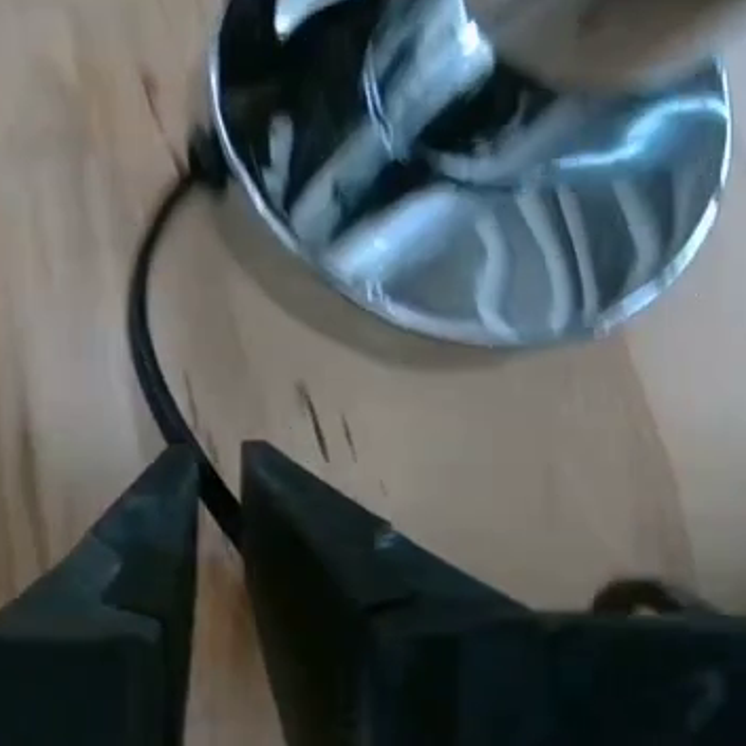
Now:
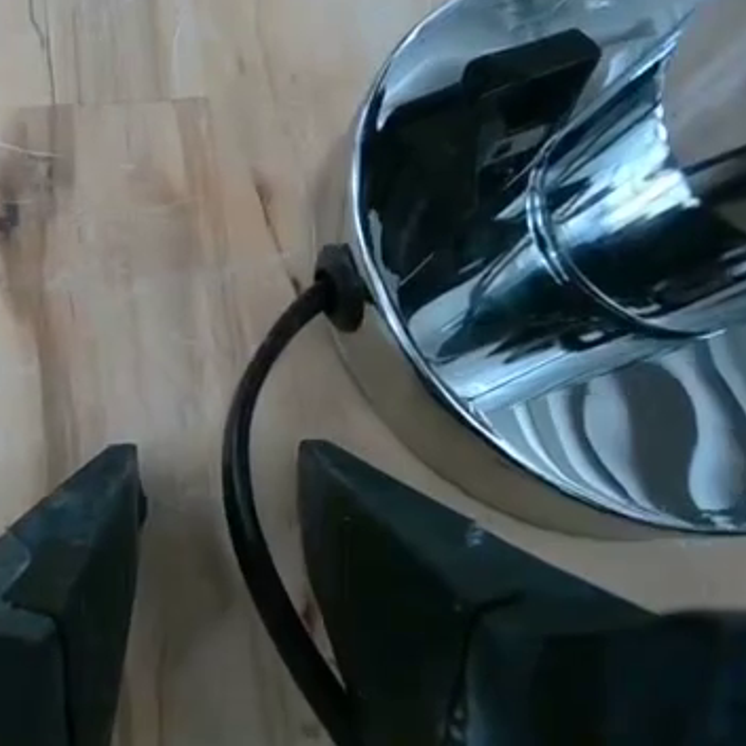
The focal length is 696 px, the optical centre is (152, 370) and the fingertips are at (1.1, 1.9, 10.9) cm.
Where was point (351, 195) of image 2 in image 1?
[212, 75]
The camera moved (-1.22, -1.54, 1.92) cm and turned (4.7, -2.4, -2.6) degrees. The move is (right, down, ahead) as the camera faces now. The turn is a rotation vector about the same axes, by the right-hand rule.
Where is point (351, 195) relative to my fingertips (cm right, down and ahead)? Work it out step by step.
Same point in image 1: (212, 75)
Lens distortion: small
Corrected for the turn = (212, 75) rotated by (-4.7, 2.4, 2.6) degrees = (251, 143)
Disparity in x = 251 - 351 = -100 px
Pixels from centre = 251 - 152 = 99 px
Depth = (focal length * move right - pixels from centre * move ahead) / disparity = (696 * (-1.22) - 99 * 1.92) / (-100) = (-849.12 - 190.08) / (-100) = -1039.2 / (-100) = 10.4 cm
Right of the camera = (x - centre x) * depth / focal length = (351 - 152) * 10.4 / 696 = 3.0 cm
Down from the camera = (y - centre y) * depth / focal length = (195 - 370) * 10.4 / 696 = -2.6 cm
Offset = (right, down, depth) - fingertips = (3.0, -2.6, 10.4) - (1.1, 1.9, 10.9) = (1.9, -4.5, -0.5) cm
Is that point where the fingertips would close? no
